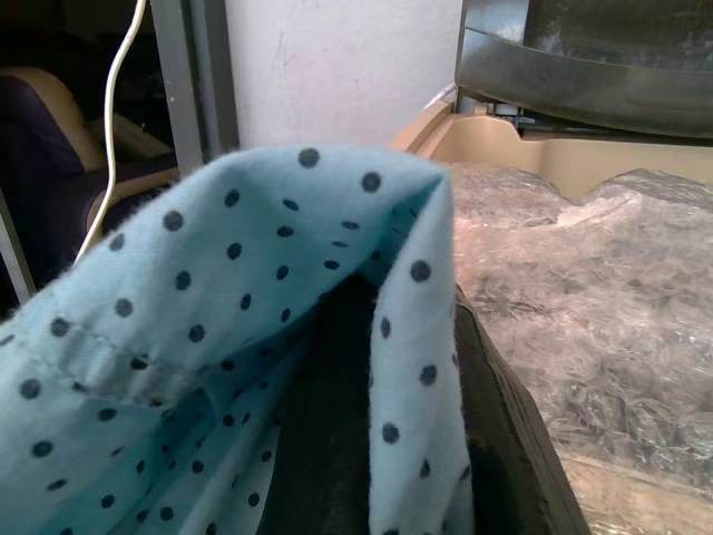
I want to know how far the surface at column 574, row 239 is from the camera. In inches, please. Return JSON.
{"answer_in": 6.9}
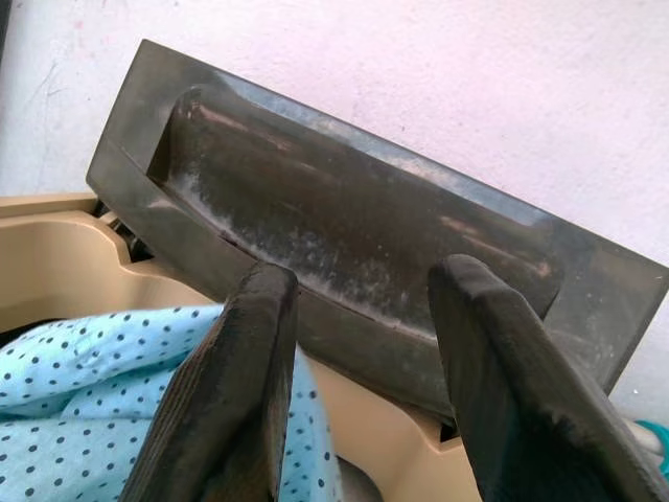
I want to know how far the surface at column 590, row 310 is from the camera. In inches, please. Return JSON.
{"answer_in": 10.8}
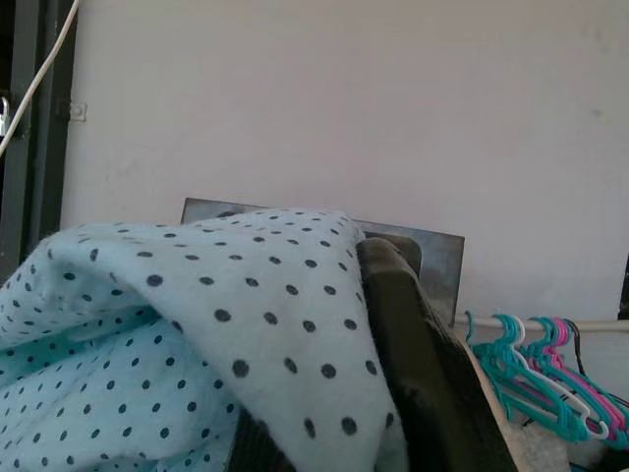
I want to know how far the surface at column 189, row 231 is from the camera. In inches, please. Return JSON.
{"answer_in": 2.7}
